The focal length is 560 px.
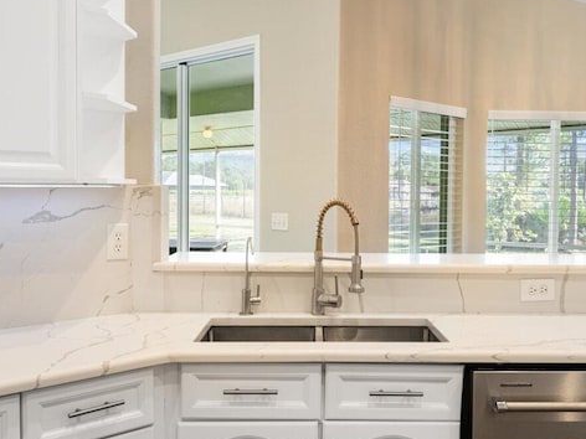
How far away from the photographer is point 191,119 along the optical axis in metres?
4.30

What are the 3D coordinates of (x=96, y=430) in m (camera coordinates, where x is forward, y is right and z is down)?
(1.44, -0.49, 0.53)

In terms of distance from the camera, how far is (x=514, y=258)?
2180 millimetres

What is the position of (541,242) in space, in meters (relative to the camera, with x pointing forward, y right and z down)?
(4.86, 2.23, 0.21)

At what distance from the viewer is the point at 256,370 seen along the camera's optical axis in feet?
5.06

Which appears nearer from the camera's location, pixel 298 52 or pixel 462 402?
pixel 462 402

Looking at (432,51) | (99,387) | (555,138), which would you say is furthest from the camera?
(555,138)

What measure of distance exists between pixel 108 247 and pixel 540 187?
4083 mm

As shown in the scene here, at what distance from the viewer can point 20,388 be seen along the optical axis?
4.30ft

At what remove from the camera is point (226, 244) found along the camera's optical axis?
3987 mm

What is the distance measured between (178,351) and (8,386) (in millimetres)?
409

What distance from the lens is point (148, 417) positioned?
1.52 m

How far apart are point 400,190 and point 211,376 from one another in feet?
8.81

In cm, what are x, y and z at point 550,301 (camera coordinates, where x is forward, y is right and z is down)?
(201, 96, 31)

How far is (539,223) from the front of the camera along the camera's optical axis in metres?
4.86

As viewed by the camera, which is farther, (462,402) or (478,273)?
(478,273)

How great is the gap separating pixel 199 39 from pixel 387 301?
9.15 feet

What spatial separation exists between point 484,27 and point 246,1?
86.2 inches

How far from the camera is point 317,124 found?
3.47 meters

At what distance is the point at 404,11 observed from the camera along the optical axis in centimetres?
385

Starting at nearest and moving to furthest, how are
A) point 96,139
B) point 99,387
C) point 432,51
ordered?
point 99,387 < point 96,139 < point 432,51

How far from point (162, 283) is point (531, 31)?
423cm

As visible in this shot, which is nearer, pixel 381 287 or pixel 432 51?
pixel 381 287
